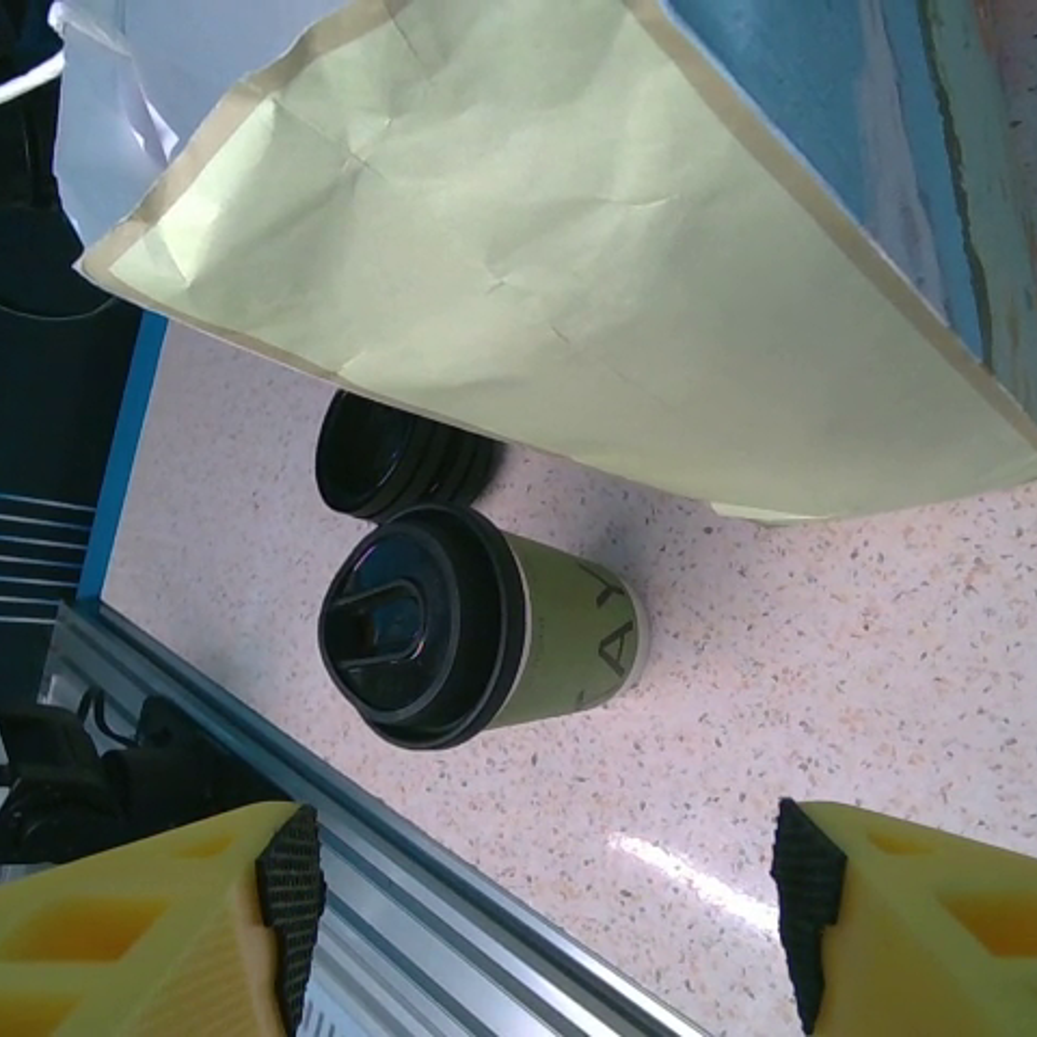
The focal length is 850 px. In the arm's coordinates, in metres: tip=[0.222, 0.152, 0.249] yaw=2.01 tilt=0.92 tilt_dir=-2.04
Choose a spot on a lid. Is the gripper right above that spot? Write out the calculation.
Lid: pixel (422, 621)
Where the gripper would land: (1012, 754)
Error right in the image ≈ -0.150 m
Error up in the image ≈ 0.046 m
Image right, in the arm's axes = (cos(yaw), sin(yaw)) = (cos(2.01), sin(2.01)) = (-0.425, 0.905)
Image up, in the arm's axes = (-sin(yaw), cos(yaw)) = (-0.905, -0.425)
Move = error right × image right + error up × image up = -0.150 × (-0.425, 0.905) + 0.046 × (-0.905, -0.425) = (0.022, -0.155) m
Target = tip + move = (0.222, 0.152) + (0.022, -0.155) = (0.244, -0.003) m
Length of the move = √(0.022² + (-0.155)²) = 0.157 m
Lined up (within 0.02 m)? 0.157 ≥ 0.02, so no
